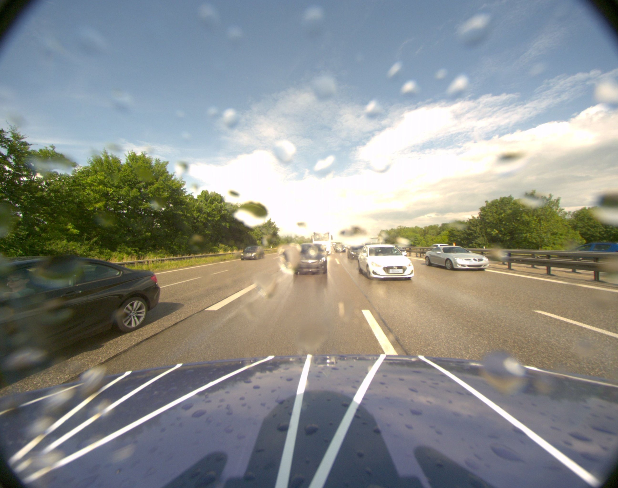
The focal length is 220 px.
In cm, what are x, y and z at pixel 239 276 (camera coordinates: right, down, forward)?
(-385, 163, 1189)

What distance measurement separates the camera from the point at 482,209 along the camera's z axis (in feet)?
165

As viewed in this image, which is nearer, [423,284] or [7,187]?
[423,284]

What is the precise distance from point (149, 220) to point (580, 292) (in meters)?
26.7

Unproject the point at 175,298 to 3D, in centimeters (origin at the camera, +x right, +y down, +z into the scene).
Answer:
(-440, 170, 707)

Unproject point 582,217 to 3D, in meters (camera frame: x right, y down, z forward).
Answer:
(76.45, -8.01, 61.02)

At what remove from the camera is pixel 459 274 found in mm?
10796

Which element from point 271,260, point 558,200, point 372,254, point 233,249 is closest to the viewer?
point 372,254

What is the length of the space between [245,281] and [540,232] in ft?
162

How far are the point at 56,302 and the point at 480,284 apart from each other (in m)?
11.3

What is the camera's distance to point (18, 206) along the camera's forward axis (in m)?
12.2

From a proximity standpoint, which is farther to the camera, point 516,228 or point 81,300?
point 516,228

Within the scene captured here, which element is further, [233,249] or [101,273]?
[233,249]

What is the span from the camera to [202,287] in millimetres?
8967

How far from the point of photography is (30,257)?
36.1ft

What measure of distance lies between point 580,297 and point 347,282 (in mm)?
6758

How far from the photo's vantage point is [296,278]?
10806mm

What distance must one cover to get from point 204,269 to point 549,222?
5211cm

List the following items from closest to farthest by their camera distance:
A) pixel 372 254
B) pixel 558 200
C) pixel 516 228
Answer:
1. pixel 372 254
2. pixel 558 200
3. pixel 516 228

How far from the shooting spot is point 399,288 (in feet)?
25.2

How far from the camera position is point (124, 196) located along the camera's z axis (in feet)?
53.2

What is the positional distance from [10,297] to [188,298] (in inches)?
176

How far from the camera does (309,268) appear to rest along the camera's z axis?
441 inches
